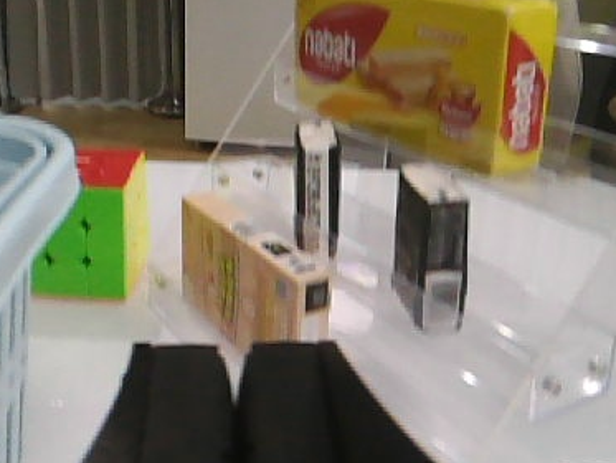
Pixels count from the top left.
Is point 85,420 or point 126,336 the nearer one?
point 85,420
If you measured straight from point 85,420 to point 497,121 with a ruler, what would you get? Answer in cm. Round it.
29 centimetres
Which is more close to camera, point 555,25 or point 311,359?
point 311,359
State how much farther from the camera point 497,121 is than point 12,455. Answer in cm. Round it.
7 centimetres
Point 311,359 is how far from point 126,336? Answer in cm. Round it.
49 centimetres
